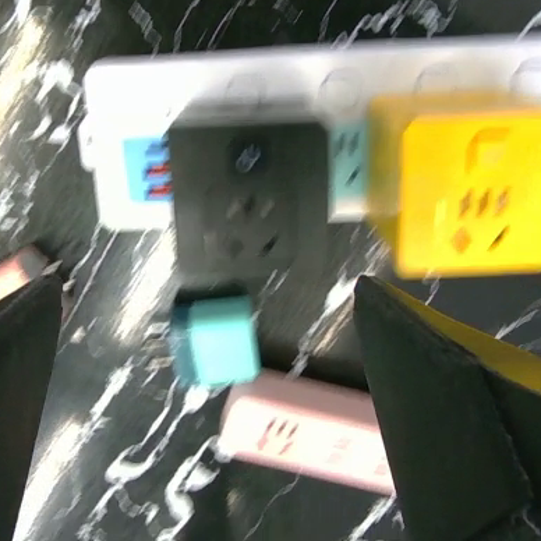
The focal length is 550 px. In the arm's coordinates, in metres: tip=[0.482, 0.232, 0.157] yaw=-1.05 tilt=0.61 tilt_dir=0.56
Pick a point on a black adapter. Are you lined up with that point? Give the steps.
Black adapter: pixel (248, 195)
Going straight down, the gripper lands at: (213, 230)
Error right in the picture: about 0.013 m
Error up in the picture: about 0.013 m
Picture right, in the arm's axes = (cos(yaw), sin(yaw)) = (cos(-1.05), sin(-1.05)) = (0.498, -0.867)
Picture up, in the arm's axes = (-sin(yaw), cos(yaw)) = (0.867, 0.498)
Move = error right * picture right + error up * picture up = 0.013 * (0.498, -0.867) + 0.013 * (0.867, 0.498) = (0.018, -0.005) m
Goal = tip + move = (0.482, 0.232) + (0.018, -0.005) = (0.500, 0.227) m
Length of the move = sqrt(0.018^2 + (-0.005)^2) = 0.019 m
Lined up (within 0.02 m)? 0.019 < 0.02, so yes
